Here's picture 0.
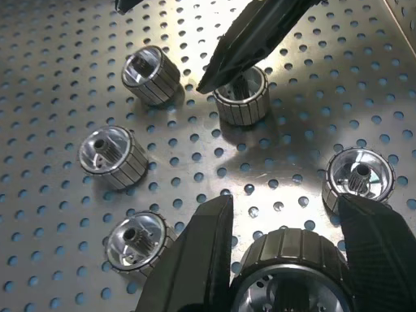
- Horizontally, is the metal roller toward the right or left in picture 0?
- Left.
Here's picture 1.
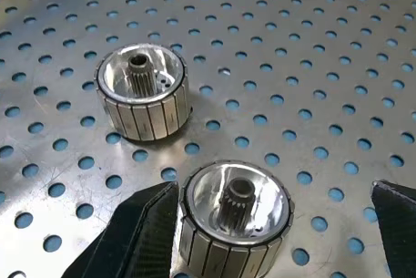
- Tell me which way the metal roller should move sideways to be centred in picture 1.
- Right.
